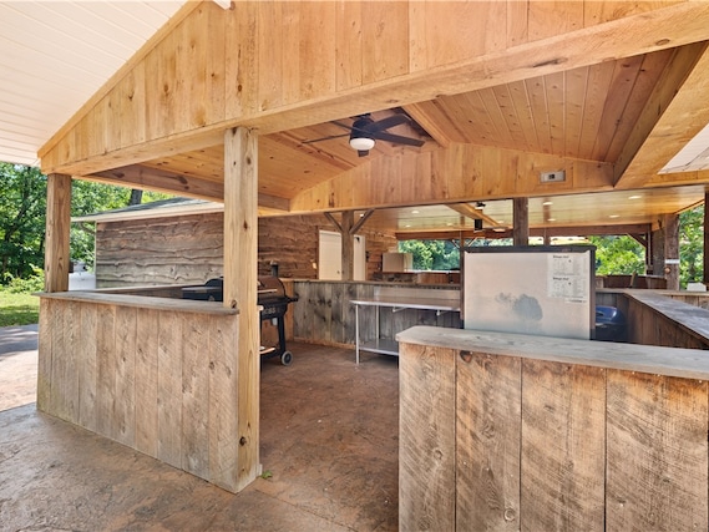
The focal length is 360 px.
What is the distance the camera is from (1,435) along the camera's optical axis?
2824 mm

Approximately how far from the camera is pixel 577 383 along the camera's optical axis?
1.20 m

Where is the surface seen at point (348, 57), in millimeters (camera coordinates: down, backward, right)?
(-1001, -1719, -30)

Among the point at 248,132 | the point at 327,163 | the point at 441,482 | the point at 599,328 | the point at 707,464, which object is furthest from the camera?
the point at 327,163

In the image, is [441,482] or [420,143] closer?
[441,482]

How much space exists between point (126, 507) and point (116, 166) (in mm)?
2592

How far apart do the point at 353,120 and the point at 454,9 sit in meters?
2.10

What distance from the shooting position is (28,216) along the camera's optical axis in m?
13.5

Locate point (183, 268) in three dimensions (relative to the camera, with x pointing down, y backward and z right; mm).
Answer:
(51, -7188, -3442)

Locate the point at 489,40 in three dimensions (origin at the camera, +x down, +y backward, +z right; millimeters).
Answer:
(-876, -1388, 522)

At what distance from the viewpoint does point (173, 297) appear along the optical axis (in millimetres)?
4605

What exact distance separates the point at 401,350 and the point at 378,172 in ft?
12.7

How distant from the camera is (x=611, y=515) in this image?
115cm

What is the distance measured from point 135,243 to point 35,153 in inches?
203

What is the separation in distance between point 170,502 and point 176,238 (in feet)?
20.5

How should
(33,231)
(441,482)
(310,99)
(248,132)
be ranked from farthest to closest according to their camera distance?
(33,231)
(248,132)
(310,99)
(441,482)

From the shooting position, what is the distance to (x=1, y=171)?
1283 cm

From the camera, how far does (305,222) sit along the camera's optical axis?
7287mm

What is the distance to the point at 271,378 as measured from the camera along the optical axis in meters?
4.08

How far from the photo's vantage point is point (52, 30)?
2.33 metres

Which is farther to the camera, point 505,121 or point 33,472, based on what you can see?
point 505,121

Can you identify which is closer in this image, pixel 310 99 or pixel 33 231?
pixel 310 99

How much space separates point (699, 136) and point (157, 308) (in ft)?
13.2
